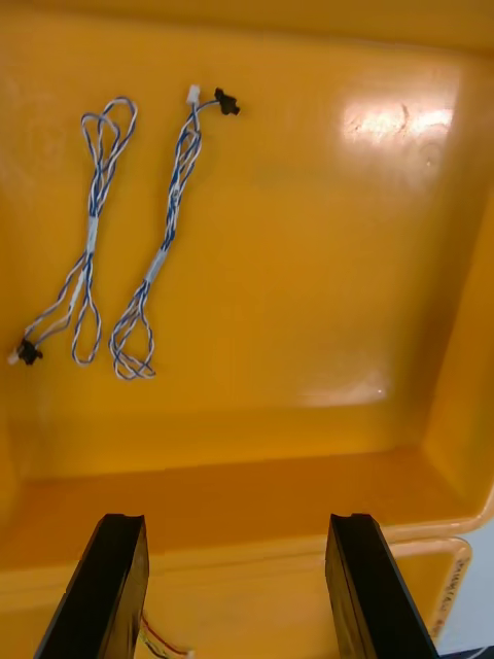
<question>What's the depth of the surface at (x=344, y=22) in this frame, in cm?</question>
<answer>19.7</answer>
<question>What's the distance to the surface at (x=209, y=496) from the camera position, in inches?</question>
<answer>10.8</answer>
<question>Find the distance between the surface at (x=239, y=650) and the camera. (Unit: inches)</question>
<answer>15.4</answer>
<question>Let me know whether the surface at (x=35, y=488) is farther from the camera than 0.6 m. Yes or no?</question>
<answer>No</answer>
